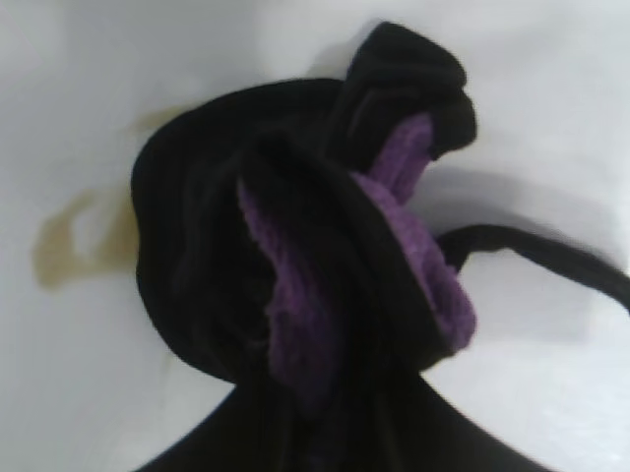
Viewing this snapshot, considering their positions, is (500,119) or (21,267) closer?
(500,119)

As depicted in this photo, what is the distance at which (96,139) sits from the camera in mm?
146

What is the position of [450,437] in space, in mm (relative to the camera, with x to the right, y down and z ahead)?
(18, 29, 71)

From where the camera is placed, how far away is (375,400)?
8.2 cm

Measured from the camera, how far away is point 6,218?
0.159m

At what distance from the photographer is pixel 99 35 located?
134 mm

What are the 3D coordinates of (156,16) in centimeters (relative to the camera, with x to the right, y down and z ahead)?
(-4.2, -5.5, 13.1)

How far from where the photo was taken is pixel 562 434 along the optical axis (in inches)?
6.08

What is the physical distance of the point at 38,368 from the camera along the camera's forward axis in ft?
0.569

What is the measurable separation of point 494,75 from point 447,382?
0.301ft

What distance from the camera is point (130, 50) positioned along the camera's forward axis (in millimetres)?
134

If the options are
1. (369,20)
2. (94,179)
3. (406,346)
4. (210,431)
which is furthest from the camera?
(94,179)

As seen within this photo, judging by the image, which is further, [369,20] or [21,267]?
[21,267]

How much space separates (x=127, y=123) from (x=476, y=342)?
12.0 centimetres

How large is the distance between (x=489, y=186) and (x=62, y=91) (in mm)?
121

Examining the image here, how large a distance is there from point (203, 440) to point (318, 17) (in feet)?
0.330

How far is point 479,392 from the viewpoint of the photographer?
157 mm

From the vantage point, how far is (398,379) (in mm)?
88

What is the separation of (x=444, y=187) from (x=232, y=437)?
93 mm

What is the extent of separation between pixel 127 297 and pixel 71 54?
0.075 m

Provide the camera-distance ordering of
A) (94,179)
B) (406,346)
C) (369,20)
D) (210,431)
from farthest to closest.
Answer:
(94,179), (369,20), (406,346), (210,431)

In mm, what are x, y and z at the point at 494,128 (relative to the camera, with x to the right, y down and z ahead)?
(45, -26, 132)

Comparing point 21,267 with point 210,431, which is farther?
point 21,267
